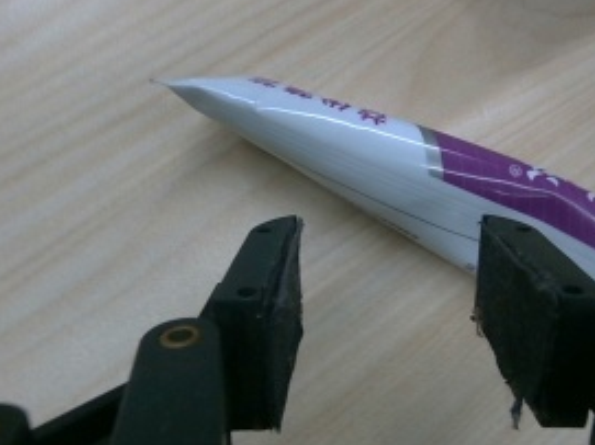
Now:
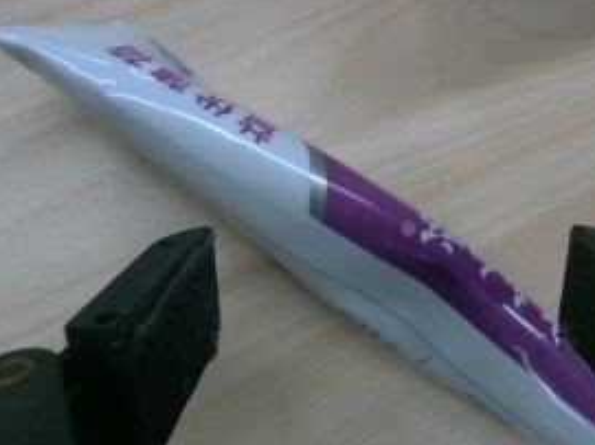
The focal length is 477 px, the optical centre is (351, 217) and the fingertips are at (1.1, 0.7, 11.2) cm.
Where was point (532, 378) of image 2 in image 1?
out of view
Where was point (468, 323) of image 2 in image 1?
[585, 245]
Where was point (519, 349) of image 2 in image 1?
out of view
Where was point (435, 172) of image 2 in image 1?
[517, 143]
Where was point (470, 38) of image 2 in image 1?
[517, 29]
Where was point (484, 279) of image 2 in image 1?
[592, 203]
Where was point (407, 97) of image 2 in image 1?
[476, 87]
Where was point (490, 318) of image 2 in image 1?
out of view
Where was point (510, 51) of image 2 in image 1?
[554, 32]
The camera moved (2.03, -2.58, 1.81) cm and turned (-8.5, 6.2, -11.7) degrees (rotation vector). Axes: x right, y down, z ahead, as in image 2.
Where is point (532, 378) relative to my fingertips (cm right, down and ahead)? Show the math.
Match in image 1: out of view, so can't triangulate
Depth ≈ 12.4 cm
Right of the camera = (x - centre x) * depth / focal length = (532 - 351) * 12.4 / 477 = 4.7 cm
Down from the camera = (y - centre y) * depth / focal length = (378 - 217) * 12.4 / 477 = 4.2 cm
From the fingertips = (right, down, depth) - fingertips = (4.7, 4.2, 12.4) - (1.1, 0.7, 11.2) = (3.6, 3.5, 1.2) cm
Between the fingers? no
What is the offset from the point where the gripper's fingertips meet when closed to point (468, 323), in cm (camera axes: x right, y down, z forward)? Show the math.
Match in image 1: (585, 245)
Lens distortion: small
Corrected for the turn = (585, 245) rotated by (8.5, -6.2, 11.7) degrees = (520, 214)
Shift in y = 214 - 323 = -109 px
Pixels from centre = 214 - 217 = -3 px
Depth = (focal length * move down - pixels from centre * move ahead) / shift = (477 * (-2.58) - (-3) * 1.81) / (-109) = (-1230.66 - (-5.43)) / (-109) = -1225.23 / (-109) = 11.2 cm
Right of the camera = (x - centre x) * depth / focal length = (468 - 351) * 11.2 / 477 = 2.7 cm
Down from the camera = (y - centre y) * depth / focal length = (323 - 217) * 11.2 / 477 = 2.5 cm
From the fingertips = (right, down, depth) - fingertips = (2.7, 2.5, 11.2) - (1.1, 0.7, 11.2) = (1.6, 1.8, 0.0) cm
Between the fingers? maybe
